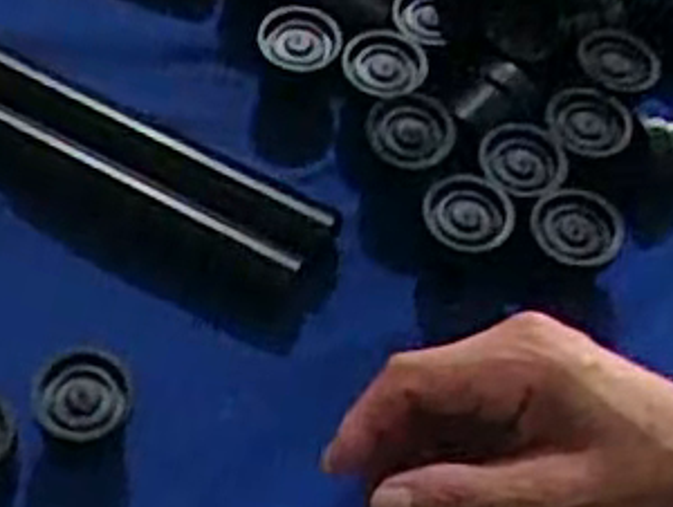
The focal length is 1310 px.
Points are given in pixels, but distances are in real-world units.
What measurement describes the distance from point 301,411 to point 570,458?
0.104 m

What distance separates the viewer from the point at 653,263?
54.5 cm

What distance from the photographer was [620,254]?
0.533 m

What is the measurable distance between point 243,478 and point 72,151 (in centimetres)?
15.0

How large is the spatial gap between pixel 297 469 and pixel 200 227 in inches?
4.13

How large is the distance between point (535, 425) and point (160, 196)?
0.579ft

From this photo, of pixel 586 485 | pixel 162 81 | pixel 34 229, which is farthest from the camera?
pixel 162 81

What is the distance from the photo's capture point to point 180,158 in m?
0.536

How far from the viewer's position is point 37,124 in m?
0.523

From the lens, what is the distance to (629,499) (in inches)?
17.13

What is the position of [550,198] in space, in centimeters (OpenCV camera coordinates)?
(8.5, -2.2, 53.1)

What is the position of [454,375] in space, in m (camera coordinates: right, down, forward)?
(0.039, 0.040, 0.440)

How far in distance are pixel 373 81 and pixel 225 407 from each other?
0.159 metres

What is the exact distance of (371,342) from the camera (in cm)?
52.1

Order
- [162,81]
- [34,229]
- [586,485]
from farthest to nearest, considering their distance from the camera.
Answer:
[162,81] > [34,229] > [586,485]

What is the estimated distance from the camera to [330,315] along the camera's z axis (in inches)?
20.87

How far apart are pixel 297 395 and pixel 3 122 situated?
0.164m

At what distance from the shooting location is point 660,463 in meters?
0.433

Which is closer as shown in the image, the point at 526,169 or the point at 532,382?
the point at 532,382

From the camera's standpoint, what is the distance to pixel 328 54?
562 mm

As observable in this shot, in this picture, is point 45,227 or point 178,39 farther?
point 178,39

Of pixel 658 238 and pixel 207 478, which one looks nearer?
pixel 207 478

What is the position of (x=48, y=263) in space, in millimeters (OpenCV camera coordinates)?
(-112, 4, 503)
